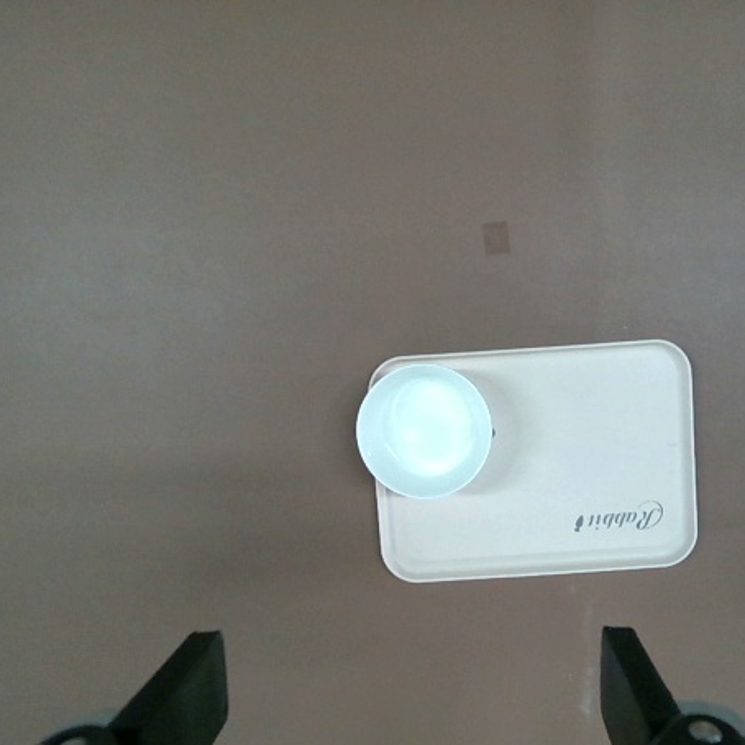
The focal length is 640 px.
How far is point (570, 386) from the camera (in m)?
0.61
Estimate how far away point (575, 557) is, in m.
0.62
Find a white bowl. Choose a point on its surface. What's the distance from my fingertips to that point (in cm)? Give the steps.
Where the fingertips would meet: pixel (416, 641), depth: about 16.4 cm
White bowl: pixel (424, 419), depth: about 59.3 cm
Forward = object depth - fingertip depth = 59.3 - 16.4 = 42.9 cm
Right of the fingertips: about -2.0 cm
Down from the fingertips: about -4.5 cm
Distance = sqrt(forward^2 + right^2 + down^2) = sqrt(42.9^2 + (-2.0)^2 + (-4.5)^2) = 43.2 cm
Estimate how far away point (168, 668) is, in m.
0.13
